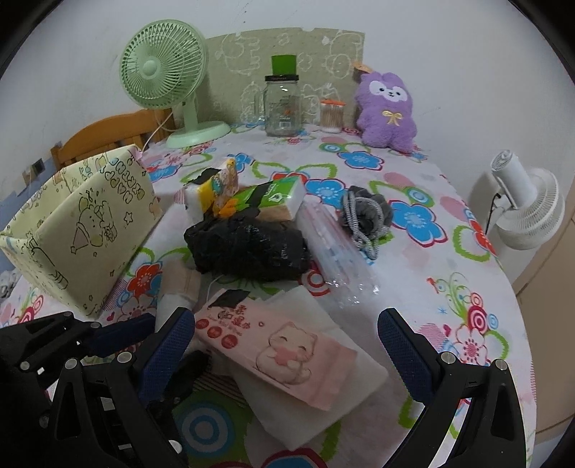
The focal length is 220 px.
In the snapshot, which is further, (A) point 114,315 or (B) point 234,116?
(B) point 234,116

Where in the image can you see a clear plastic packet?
[334,252]

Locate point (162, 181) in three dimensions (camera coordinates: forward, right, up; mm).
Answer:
(314, -203, 107)

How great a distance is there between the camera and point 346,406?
9.1 centimetres

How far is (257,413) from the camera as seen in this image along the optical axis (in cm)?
9.1

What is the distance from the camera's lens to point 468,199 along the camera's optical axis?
1.822 ft

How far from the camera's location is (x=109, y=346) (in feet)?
0.310

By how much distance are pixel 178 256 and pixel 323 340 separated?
154 mm

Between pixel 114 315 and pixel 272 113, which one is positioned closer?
pixel 114 315

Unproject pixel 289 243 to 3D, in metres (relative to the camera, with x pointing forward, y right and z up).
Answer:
(0.166, 0.003, 0.002)

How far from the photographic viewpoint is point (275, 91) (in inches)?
14.47

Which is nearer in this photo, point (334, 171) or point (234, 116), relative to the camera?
point (334, 171)

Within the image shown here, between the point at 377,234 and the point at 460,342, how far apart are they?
120mm

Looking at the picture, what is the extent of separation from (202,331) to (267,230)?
87 mm

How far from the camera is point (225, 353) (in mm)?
100

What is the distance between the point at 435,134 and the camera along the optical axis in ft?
1.507

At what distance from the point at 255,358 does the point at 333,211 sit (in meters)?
0.179

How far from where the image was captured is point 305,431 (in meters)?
0.084
